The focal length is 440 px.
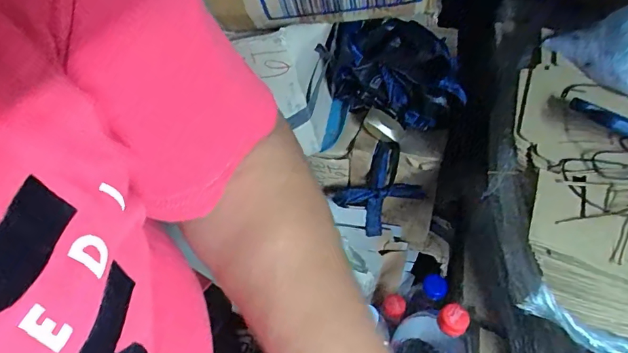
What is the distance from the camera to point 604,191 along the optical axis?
1.224 ft

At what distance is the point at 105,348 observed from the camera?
137mm

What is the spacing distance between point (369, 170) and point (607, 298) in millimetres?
282

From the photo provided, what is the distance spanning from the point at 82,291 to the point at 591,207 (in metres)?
0.38

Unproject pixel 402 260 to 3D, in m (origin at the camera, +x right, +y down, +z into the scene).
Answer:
(0.127, 0.121, 0.627)

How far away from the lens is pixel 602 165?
395mm

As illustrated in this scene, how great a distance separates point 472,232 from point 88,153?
558 millimetres

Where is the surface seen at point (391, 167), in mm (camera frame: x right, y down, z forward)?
(94, -10, 533)

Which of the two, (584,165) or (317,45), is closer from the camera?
(584,165)

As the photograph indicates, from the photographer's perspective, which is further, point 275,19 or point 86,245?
point 275,19

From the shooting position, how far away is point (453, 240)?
641mm

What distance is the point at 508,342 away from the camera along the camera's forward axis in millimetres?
530

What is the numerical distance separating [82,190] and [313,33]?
370 millimetres

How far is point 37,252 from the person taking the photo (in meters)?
0.12

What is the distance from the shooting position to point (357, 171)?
21.67 inches

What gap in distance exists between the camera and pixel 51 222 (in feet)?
0.43

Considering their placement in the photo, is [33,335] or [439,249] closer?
[33,335]

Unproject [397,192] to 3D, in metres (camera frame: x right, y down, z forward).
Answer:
(0.102, 0.019, 0.535)

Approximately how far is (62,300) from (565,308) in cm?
35.2

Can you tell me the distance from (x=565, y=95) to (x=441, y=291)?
29.3 cm

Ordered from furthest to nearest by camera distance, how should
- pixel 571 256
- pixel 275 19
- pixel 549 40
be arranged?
pixel 549 40 > pixel 275 19 > pixel 571 256

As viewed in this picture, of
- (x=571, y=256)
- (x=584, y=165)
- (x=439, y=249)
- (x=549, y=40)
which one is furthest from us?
(x=439, y=249)

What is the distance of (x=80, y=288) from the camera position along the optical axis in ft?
0.42
